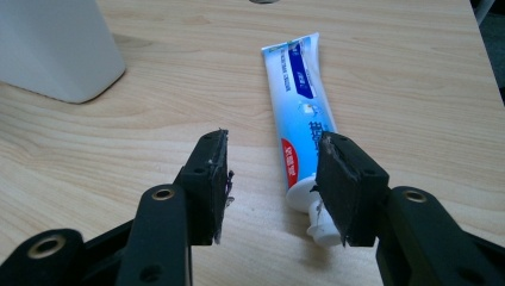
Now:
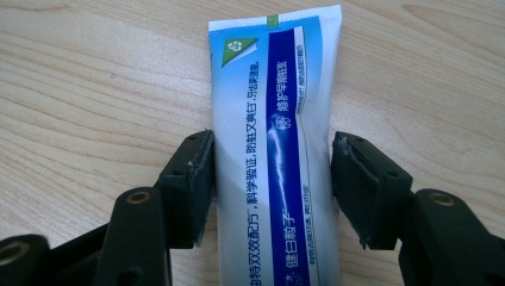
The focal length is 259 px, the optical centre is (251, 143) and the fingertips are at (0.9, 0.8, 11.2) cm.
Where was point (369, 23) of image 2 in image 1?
[336, 44]
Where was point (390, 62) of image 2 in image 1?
[348, 55]
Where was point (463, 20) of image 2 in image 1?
[384, 40]
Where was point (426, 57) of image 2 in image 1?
[366, 52]
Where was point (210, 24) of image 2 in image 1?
[262, 47]
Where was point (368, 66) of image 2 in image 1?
[337, 56]
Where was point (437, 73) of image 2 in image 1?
[373, 56]
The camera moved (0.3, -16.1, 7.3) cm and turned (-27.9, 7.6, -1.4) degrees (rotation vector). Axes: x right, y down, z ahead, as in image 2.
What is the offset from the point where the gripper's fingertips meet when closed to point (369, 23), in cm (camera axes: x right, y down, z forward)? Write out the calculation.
Same point in image 1: (336, 44)
Lens distortion: small
Without the rotation = (336, 44) rotated by (27.9, -7.6, 1.4) degrees = (330, -140)
Disparity in y = -140 - 23 = -163 px
Pixels from centre = -140 - 143 = -283 px
Depth = (focal length × move down - pixels from centre × move ahead) / disparity = (259 × (-16.1) - (-283) × 7.3) / (-163) = (-4169.9 - (-2065.9)) / (-163) = -2104 / (-163) = 12.9 cm
Right of the camera ≈ 6.0 cm
Down from the camera ≈ -6.1 cm
From the fingertips = (right, down, depth) - fingertips = (6.0, -6.1, 12.9) - (0.9, 0.8, 11.2) = (5.1, -6.9, 1.7) cm
Would closing now pinch that exact spot? no
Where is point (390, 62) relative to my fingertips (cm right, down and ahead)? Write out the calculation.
Same point in image 1: (348, 55)
Lens distortion: small
Without the rotation = (348, 55) rotated by (27.9, -7.6, 1.4) degrees = (342, -117)
Disparity in y = -117 - 62 = -179 px
Pixels from centre = -117 - 143 = -260 px
Depth = (focal length × move down - pixels from centre × move ahead) / disparity = (259 × (-16.1) - (-260) × 7.3) / (-179) = (-4169.9 - (-1898)) / (-179) = -2271.9 / (-179) = 12.7 cm
Right of the camera = (x - centre x) × depth / focal length = (390 - 251) × 12.7 / 259 = 6.8 cm
Down from the camera = (y - centre y) × depth / focal length = (62 - 143) × 12.7 / 259 = -4.0 cm
From the fingertips = (right, down, depth) - fingertips = (6.8, -4.0, 12.7) - (0.9, 0.8, 11.2) = (5.9, -4.8, 1.5) cm
Would closing now pinch that exact spot? no
